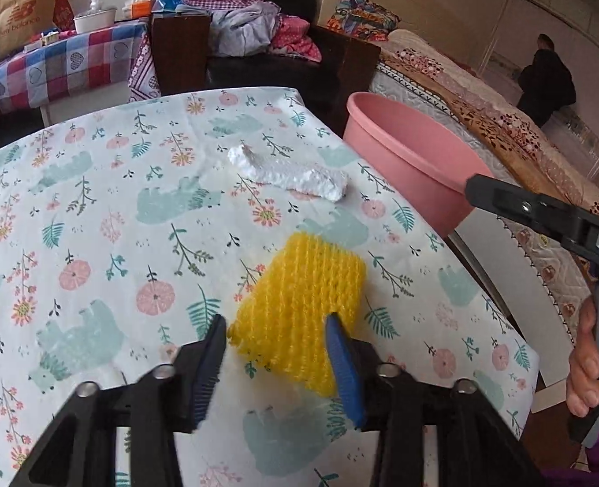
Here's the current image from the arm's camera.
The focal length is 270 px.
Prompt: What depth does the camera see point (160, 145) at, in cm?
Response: 21.3

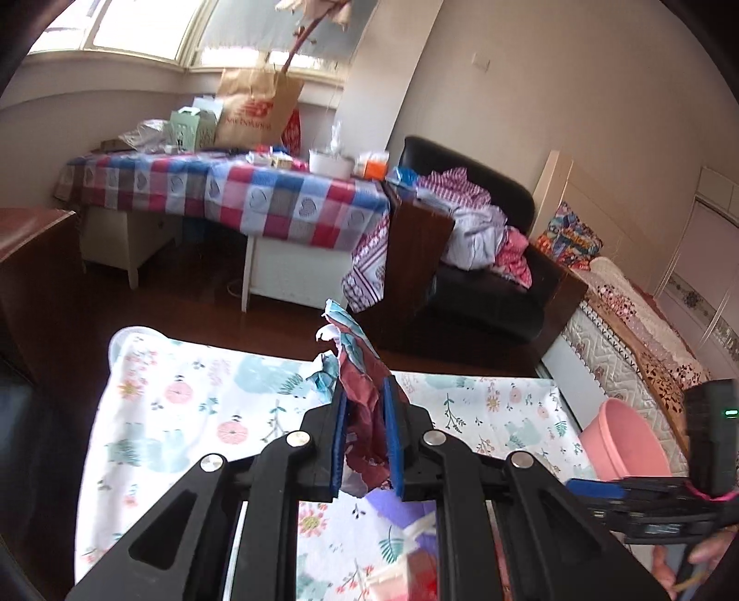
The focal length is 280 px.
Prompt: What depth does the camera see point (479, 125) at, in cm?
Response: 120.5

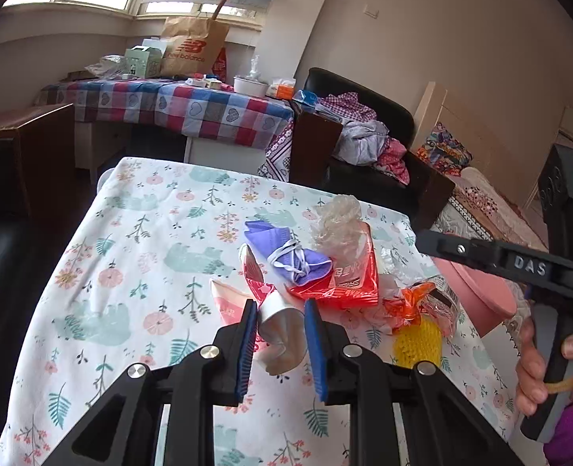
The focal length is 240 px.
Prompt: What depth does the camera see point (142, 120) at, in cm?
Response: 82.5

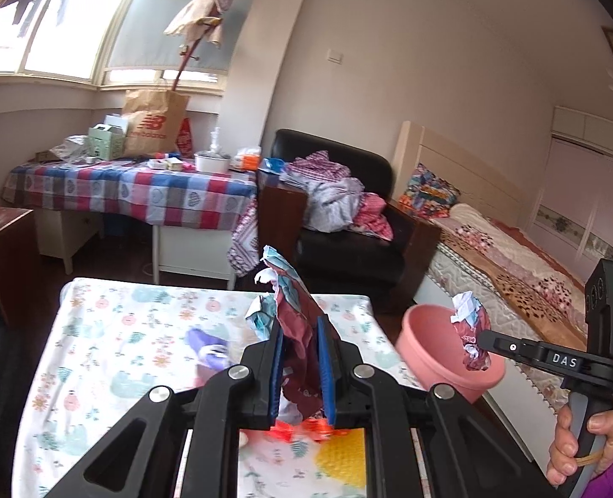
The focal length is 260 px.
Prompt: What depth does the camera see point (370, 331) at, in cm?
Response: 41.3

